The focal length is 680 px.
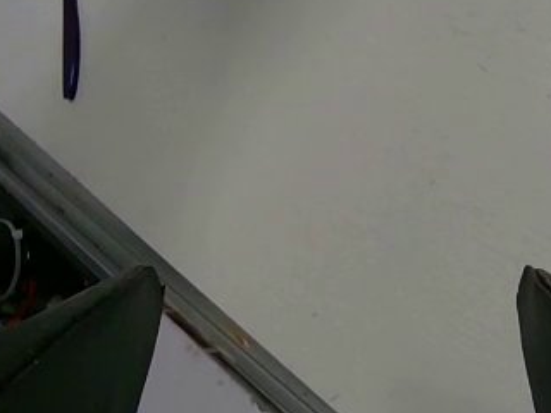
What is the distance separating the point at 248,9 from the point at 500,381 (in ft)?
0.925

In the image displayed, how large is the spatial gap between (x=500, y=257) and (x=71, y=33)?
0.421 metres

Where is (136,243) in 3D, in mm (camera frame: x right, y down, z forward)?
(-97, 26, 497)

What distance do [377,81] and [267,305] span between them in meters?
0.146

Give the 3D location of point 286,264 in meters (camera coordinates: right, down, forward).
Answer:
(0.007, 0.034, 0.400)

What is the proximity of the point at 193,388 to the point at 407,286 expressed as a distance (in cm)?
16.8

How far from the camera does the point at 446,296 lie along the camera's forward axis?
32.7 centimetres

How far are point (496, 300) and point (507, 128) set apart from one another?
0.272 ft

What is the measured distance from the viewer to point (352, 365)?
36.0cm

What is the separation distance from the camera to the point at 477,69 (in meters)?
0.329

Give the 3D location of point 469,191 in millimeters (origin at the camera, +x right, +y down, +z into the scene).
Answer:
(96, -7, 325)

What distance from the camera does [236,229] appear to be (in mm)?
431

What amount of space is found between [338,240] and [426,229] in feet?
0.185

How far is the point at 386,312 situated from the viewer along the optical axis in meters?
0.350

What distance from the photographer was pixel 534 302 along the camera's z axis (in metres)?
0.130

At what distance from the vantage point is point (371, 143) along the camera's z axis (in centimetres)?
36.9

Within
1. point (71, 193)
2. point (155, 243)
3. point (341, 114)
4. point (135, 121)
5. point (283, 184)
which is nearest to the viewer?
point (341, 114)

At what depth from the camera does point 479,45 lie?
329mm

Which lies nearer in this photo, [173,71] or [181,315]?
[181,315]

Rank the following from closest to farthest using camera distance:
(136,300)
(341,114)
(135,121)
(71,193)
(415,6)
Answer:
(136,300) < (415,6) < (341,114) < (135,121) < (71,193)

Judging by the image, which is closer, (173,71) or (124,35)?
(173,71)

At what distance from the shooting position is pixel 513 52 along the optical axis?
1.038 feet
